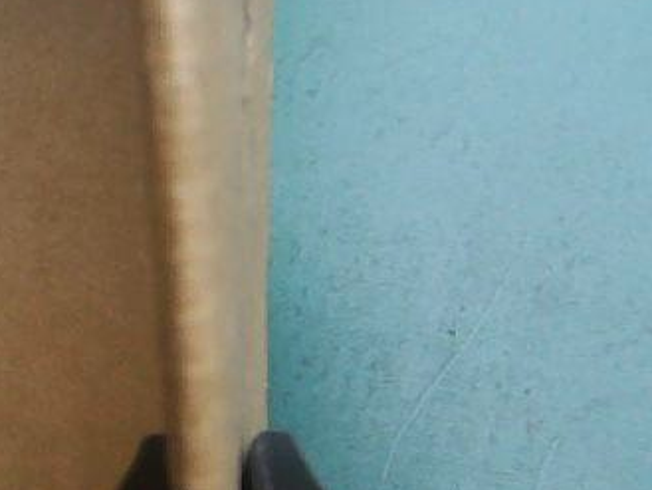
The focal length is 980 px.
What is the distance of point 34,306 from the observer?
0.172 m

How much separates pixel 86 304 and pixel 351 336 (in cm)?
19.4

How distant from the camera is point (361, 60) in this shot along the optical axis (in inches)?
15.21

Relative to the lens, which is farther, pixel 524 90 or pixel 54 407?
pixel 524 90

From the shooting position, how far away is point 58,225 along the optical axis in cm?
16.8

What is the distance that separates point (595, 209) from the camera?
1.210 ft

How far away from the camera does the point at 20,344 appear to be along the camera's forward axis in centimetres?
17.4

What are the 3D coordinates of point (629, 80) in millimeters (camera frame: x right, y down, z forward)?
(111, -61, 382)

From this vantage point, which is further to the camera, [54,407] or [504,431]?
[504,431]

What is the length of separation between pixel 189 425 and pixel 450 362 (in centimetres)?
27.9

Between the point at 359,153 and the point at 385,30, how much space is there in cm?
5.2

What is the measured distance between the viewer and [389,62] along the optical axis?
38.6 centimetres

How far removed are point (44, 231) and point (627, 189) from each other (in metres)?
0.256

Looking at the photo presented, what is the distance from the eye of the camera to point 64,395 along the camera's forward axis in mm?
175

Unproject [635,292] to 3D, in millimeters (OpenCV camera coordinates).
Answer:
(107, 17, 360)

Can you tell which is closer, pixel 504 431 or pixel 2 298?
pixel 2 298

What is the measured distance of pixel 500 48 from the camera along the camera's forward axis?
1.268 feet

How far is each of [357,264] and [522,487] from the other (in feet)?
0.309

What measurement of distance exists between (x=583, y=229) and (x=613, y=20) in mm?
83

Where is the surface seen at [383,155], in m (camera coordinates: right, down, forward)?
(0.021, -0.034, 0.375)

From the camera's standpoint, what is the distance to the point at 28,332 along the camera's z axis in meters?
0.173
